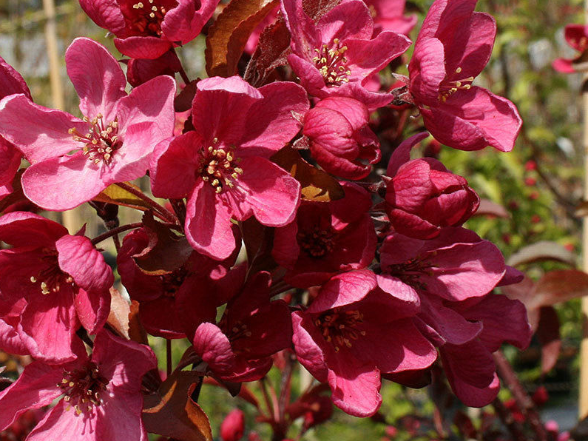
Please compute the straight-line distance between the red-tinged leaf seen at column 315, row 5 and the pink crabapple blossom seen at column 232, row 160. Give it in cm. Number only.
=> 4.2
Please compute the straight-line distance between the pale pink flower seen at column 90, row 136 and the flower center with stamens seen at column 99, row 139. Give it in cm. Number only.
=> 0.3
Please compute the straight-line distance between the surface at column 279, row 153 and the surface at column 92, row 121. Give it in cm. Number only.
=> 4.4
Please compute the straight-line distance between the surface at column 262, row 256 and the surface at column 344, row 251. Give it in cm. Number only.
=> 1.9
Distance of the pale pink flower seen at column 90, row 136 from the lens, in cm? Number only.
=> 26.0
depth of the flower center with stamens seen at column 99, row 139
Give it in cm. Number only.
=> 25.9
